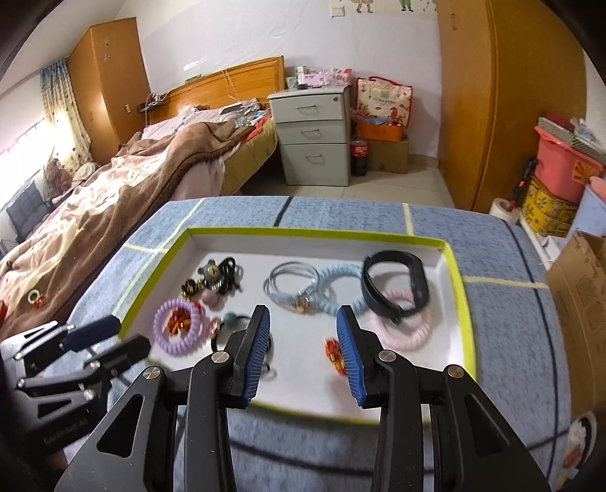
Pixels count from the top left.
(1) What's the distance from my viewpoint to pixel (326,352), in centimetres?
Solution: From the viewpoint of this photo, pixel (326,352) is 15.8 cm away.
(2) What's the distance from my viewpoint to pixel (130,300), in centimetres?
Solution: From the viewpoint of this photo, pixel (130,300) is 21.8 cm away.
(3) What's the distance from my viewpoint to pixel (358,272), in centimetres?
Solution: From the viewpoint of this photo, pixel (358,272) is 20.0 cm away.
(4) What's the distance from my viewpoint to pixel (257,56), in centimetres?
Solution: From the viewpoint of this photo, pixel (257,56) is 119.2 cm away.
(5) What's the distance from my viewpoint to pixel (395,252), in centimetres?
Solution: From the viewpoint of this photo, pixel (395,252) is 18.7 cm away.
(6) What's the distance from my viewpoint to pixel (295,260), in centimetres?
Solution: From the viewpoint of this photo, pixel (295,260) is 22.9 cm away.
